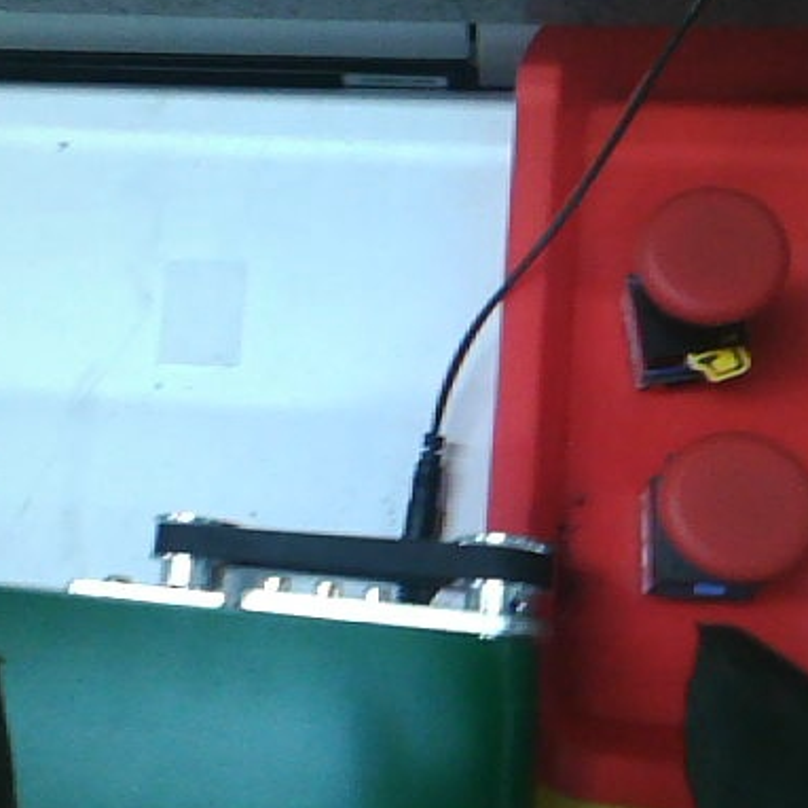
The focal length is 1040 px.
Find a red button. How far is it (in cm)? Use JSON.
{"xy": [713, 256], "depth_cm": 26.8}
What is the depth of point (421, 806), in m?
0.256
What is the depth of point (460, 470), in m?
0.342
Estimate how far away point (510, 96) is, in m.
0.374
